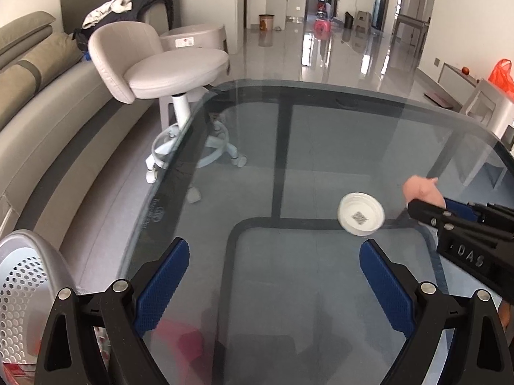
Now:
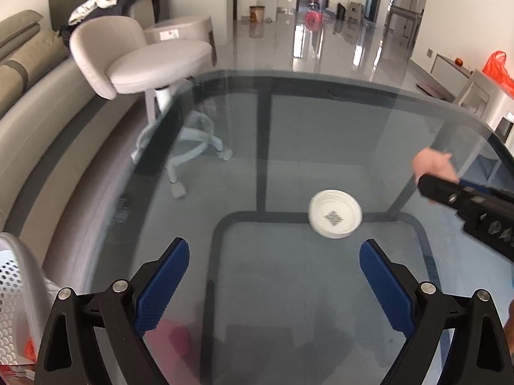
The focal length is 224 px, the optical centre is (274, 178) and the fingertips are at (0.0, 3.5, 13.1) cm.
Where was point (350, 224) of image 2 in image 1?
[373, 224]
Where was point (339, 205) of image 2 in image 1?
[364, 207]
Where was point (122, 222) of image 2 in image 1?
[156, 222]
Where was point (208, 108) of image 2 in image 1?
[221, 116]
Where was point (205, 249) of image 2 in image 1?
[220, 254]
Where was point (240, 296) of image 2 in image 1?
[255, 298]
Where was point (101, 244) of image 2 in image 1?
[134, 242]
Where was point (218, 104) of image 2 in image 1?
[231, 112]
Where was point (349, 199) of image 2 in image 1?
[372, 201]
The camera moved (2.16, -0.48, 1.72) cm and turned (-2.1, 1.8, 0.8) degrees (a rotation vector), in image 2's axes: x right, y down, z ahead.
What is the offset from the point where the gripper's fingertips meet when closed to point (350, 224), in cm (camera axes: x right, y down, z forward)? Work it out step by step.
Match in image 1: (373, 224)
Lens distortion: too large to triangulate
Depth by eye ≈ 16.2 cm
Right of the camera ≈ 5.8 cm
Down from the camera ≈ 3.5 cm
Offset = (right, down, depth) − fingertips = (5.8, 3.5, 16.2) − (0.0, 3.5, 13.1) = (5.8, 0.0, 3.1) cm
If I closed now, would that point be between the fingertips? no
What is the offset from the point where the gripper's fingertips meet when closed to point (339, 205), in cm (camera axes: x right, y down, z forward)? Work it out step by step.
Match in image 1: (364, 207)
Lens distortion: too large to triangulate
Depth by eye ≈ 16.9 cm
Right of the camera ≈ 5.1 cm
Down from the camera ≈ 2.1 cm
Offset = (right, down, depth) − fingertips = (5.1, 2.1, 16.9) − (0.0, 3.5, 13.1) = (5.1, -1.4, 3.8) cm
If I closed now, would that point be between the fingertips? no
